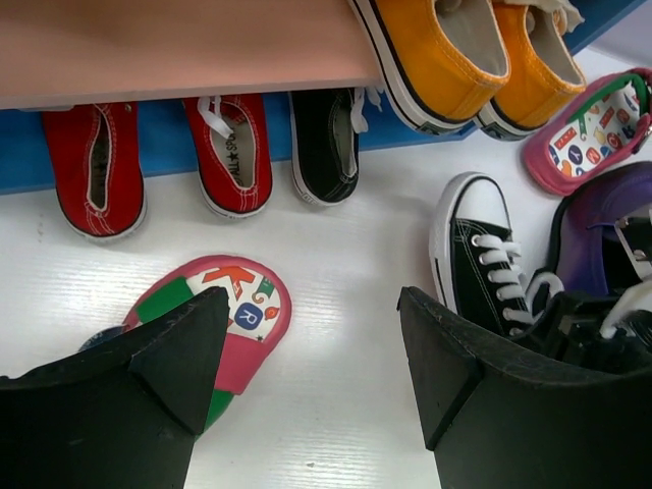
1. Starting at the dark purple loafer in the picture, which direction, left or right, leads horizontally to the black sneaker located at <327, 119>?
left
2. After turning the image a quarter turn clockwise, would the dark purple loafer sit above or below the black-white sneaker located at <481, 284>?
below
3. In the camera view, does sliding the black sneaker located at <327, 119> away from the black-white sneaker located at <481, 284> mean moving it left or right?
left
